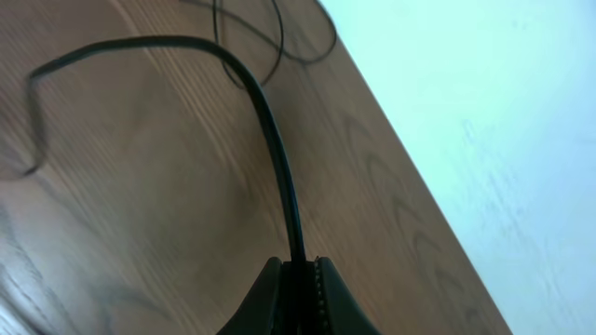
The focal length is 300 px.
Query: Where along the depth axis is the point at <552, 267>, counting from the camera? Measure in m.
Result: 0.582
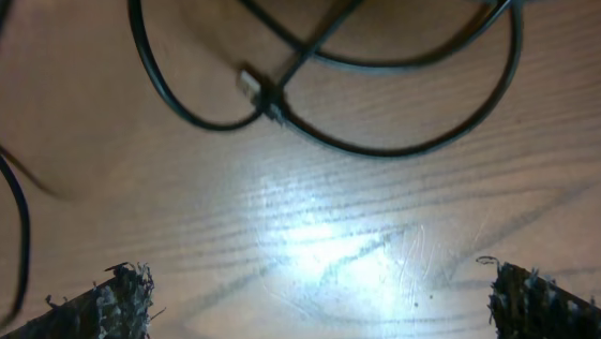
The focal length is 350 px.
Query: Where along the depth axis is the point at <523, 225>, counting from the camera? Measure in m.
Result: 0.217
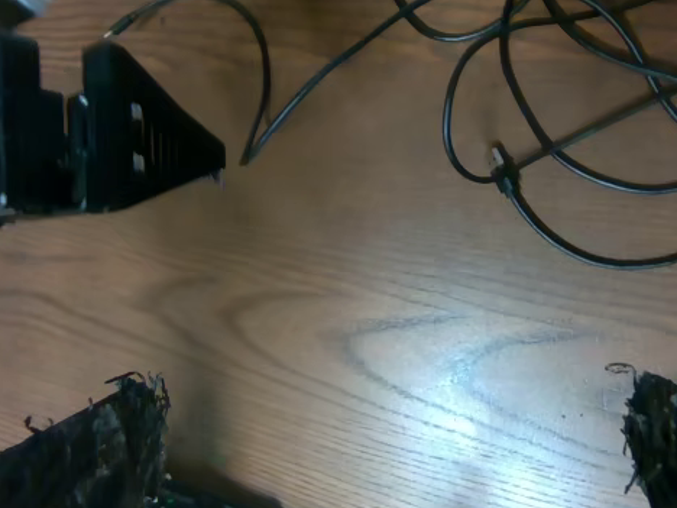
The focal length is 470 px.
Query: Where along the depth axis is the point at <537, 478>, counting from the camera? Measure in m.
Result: 0.320
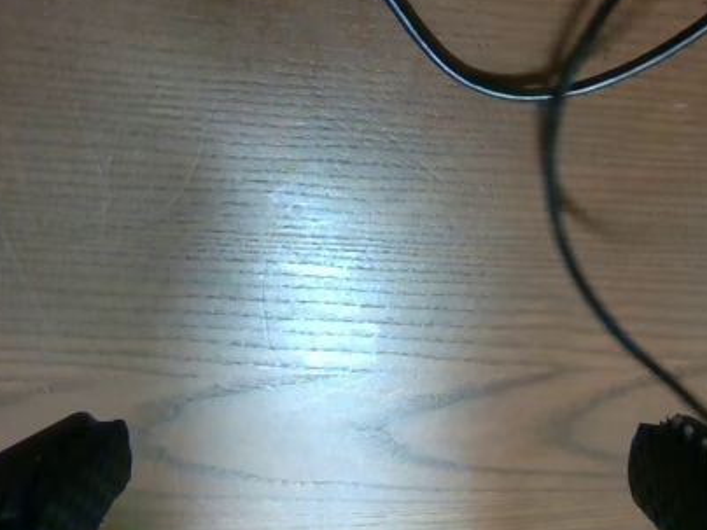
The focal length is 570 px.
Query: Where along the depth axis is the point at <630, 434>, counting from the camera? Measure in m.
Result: 0.298
